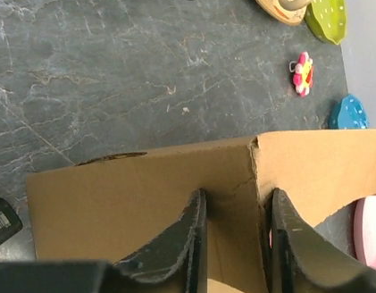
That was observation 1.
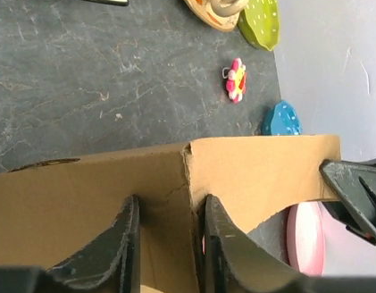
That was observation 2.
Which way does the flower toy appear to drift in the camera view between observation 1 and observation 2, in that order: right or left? left
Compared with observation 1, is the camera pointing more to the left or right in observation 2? right
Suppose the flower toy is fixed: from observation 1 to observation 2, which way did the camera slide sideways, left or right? right
